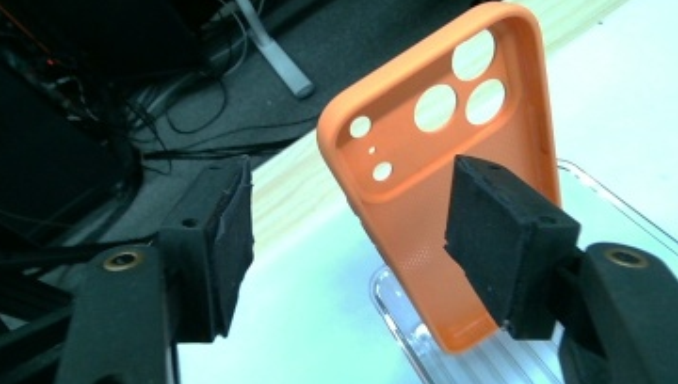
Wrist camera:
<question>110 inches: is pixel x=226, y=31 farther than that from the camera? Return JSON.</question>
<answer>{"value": false}</answer>
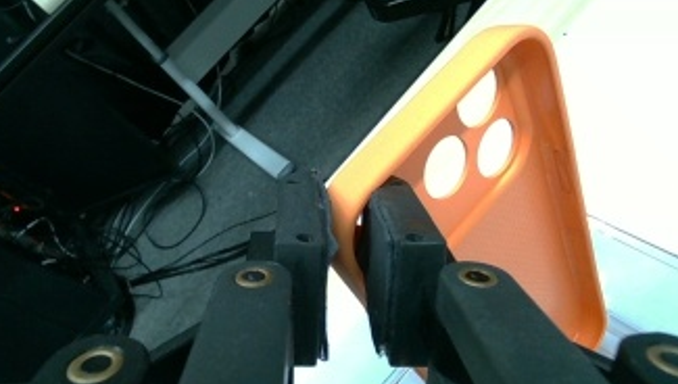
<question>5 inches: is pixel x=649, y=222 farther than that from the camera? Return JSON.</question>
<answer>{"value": true}</answer>
